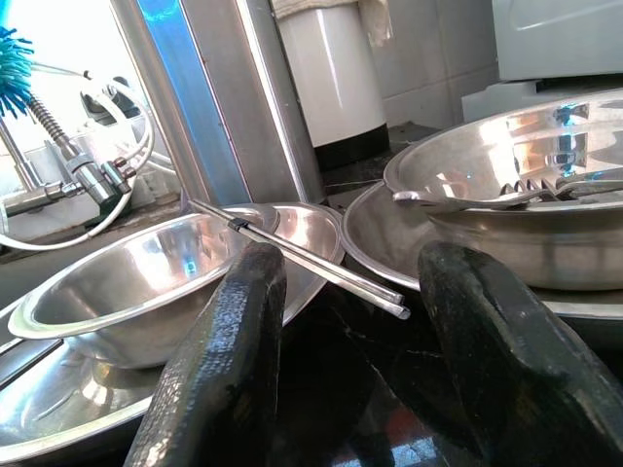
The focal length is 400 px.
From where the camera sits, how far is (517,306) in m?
0.07

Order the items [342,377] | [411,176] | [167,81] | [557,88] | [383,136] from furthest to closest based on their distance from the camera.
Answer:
[383,136] → [557,88] → [167,81] → [411,176] → [342,377]

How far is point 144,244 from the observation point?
0.22 m

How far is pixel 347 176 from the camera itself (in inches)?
16.39

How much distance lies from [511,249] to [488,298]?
0.09m

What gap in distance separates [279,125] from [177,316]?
179mm

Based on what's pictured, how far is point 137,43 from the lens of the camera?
0.878 feet

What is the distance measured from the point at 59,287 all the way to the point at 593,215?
22.4 cm

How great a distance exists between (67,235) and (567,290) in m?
0.60

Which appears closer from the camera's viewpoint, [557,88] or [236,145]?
[236,145]

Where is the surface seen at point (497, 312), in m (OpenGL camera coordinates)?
(0.032, -0.014, -0.065)

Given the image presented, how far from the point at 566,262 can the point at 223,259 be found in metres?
0.16

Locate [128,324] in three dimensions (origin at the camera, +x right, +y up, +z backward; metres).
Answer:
(-0.068, -0.036, -0.145)

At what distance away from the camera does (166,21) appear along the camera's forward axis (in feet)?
0.84

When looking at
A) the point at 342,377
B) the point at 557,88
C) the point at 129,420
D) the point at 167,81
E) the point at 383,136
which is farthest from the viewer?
the point at 383,136

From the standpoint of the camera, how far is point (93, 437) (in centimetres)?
11.5

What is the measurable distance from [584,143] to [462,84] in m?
0.47

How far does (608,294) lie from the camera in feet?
0.46

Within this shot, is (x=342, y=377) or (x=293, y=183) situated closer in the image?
(x=342, y=377)

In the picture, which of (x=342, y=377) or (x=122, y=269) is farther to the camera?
(x=122, y=269)

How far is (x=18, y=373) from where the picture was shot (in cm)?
20.3

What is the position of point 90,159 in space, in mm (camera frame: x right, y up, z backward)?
(-228, 72, -400)

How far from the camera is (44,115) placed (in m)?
0.39
